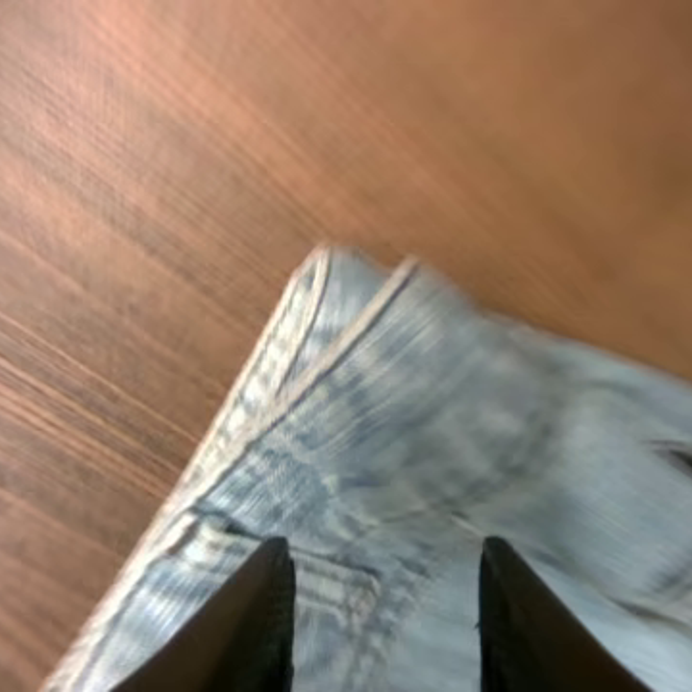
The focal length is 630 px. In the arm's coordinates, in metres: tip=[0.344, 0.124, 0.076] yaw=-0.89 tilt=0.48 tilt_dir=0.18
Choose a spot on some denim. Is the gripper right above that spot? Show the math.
Denim: pixel (425, 429)
Where the gripper would land: (316, 451)
Gap right in the picture ≈ 0.034 m
Gap up in the picture ≈ 0.005 m
Picture right, in the arm's axes = (cos(yaw), sin(yaw)) = (cos(-0.89), sin(-0.89)) = (0.629, -0.777)
Picture up, in the arm's axes = (-sin(yaw), cos(yaw)) = (0.777, 0.629)
Move = gap right × picture right + gap up × picture up = 0.034 × (0.629, -0.777) + 0.005 × (0.777, 0.629) = (0.025, -0.023) m
Goal = tip + move = (0.344, 0.124) + (0.025, -0.023) = (0.369, 0.101) m
Distance to move = √(0.025² + (-0.023)²) = 0.034 m
Lined up (within 0.02 m)? 0.034 ≥ 0.02, so no
